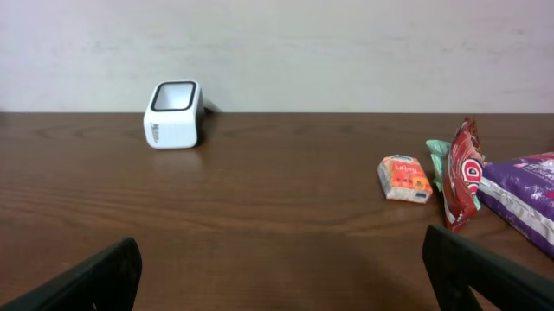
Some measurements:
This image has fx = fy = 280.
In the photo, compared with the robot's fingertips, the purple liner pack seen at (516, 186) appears higher.
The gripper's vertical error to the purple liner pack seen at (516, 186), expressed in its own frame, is 0.087 m down.
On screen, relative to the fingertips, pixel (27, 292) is lower.
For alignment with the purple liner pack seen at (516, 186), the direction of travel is right.
